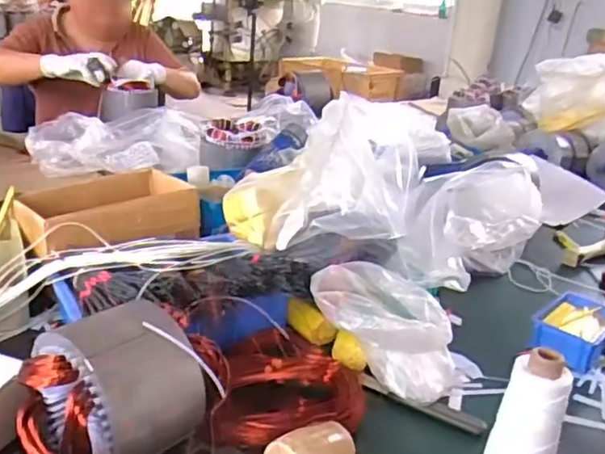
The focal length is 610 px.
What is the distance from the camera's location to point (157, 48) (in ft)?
7.410

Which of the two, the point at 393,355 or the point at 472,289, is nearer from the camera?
the point at 393,355

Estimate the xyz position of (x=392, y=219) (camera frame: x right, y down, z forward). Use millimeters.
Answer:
(126, -11, 863)

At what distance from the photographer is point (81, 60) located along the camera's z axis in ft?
5.937

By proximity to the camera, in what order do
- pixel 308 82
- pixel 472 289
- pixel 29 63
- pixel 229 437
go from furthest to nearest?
pixel 308 82
pixel 29 63
pixel 472 289
pixel 229 437

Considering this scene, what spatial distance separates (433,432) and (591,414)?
240 mm

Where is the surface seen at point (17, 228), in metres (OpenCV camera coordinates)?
(-0.448, 0.002, 0.958)

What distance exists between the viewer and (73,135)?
1515 mm

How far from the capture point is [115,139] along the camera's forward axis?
1.499m

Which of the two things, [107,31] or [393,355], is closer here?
[393,355]

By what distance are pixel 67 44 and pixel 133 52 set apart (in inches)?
9.00

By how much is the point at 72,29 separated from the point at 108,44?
0.486ft

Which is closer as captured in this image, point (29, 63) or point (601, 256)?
point (601, 256)

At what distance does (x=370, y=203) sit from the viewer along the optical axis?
87.6 cm

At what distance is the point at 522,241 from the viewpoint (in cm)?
119.0

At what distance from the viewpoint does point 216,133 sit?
141.3 cm

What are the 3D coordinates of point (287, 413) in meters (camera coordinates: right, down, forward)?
(-0.018, 0.221, 0.726)

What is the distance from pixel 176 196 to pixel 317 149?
258 mm

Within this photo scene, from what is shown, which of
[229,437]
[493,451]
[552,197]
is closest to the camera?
[493,451]

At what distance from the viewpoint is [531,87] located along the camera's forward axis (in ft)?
7.121

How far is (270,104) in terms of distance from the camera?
5.166 feet

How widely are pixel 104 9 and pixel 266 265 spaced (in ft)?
5.360

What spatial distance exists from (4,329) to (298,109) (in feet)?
3.075
